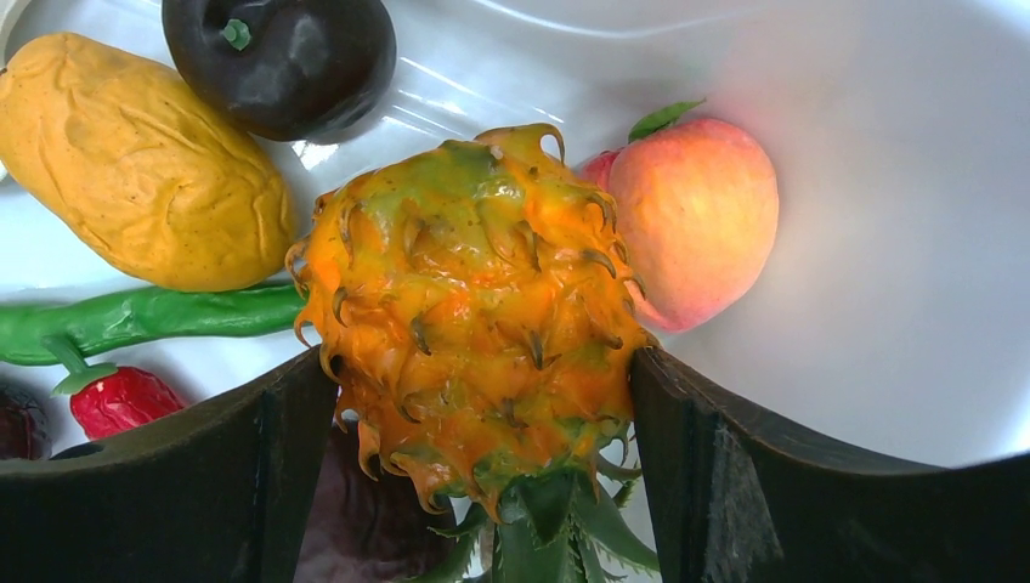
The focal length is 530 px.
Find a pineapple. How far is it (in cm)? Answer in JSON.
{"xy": [474, 293], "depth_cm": 11.9}
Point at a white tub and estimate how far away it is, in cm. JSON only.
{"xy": [875, 182], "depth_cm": 15.1}
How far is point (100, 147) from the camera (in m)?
0.146
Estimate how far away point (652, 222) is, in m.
0.172
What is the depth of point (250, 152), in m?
0.169
